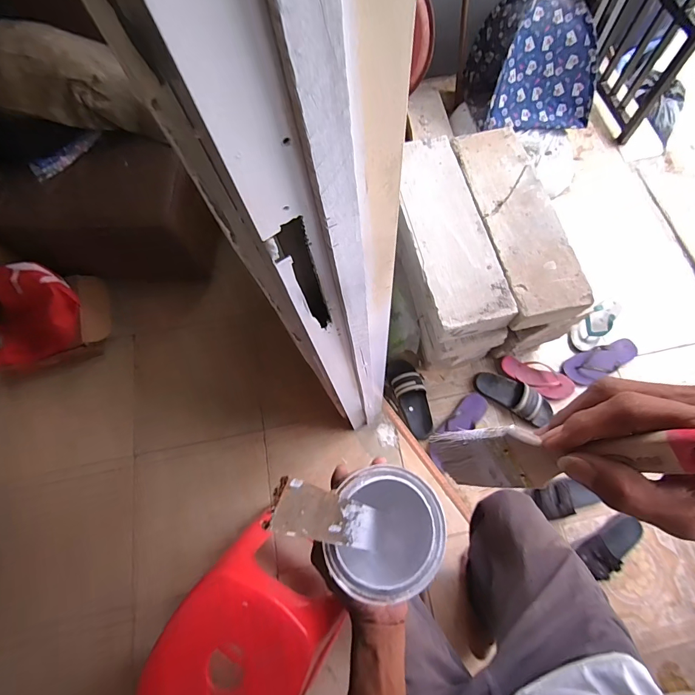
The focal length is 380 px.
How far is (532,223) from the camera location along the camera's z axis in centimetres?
99.4

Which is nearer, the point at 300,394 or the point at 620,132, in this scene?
the point at 300,394

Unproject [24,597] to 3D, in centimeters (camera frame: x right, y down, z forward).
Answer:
(-91.4, 71.5, 118.6)

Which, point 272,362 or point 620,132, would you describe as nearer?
point 272,362

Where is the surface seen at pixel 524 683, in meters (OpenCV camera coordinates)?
(0.226, 0.424, 0.473)

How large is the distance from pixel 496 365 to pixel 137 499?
120.9 cm

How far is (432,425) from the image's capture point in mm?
1228

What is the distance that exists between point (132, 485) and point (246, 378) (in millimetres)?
460

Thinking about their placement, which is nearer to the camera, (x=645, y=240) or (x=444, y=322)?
(x=444, y=322)

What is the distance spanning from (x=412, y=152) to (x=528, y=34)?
74.4cm

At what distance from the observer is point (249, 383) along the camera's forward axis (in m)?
1.260

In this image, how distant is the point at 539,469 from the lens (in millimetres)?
230

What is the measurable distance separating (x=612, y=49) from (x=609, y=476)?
2203mm

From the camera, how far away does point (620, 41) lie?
4.943 ft

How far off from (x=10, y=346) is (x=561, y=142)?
82.97 inches

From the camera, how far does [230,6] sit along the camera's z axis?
0.123m

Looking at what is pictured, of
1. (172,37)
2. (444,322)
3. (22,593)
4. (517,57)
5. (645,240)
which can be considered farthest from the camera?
(645,240)

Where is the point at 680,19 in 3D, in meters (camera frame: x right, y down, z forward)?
(1.180, -1.159, 1.230)

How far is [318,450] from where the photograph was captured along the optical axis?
1.181 metres

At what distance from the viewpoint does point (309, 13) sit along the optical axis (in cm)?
12.6

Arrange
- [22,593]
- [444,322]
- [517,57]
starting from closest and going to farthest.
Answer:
[444,322], [22,593], [517,57]

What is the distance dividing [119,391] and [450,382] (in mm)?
1090

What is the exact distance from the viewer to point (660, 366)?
1.284 metres
